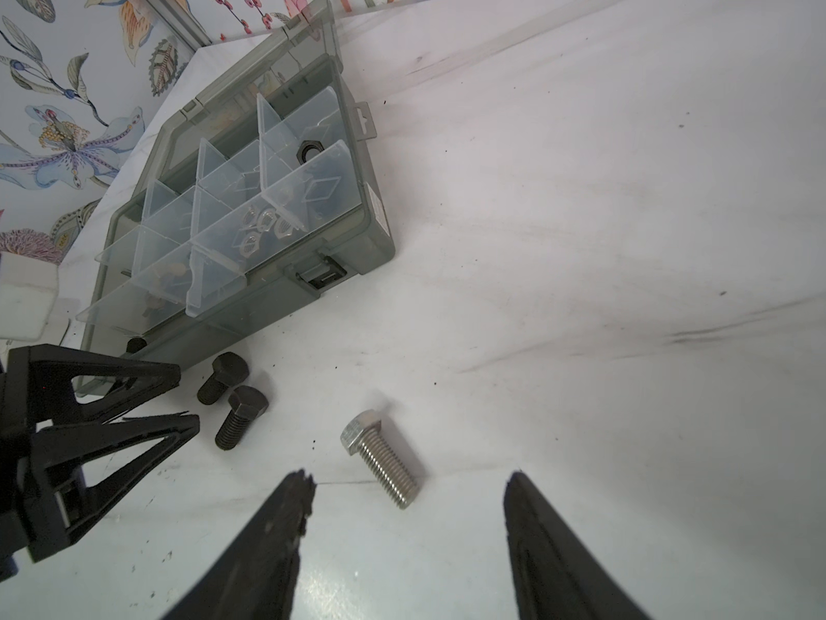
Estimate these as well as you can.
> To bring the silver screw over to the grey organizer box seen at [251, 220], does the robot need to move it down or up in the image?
up
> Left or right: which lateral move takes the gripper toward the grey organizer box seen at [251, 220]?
left
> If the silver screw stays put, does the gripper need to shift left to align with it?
yes
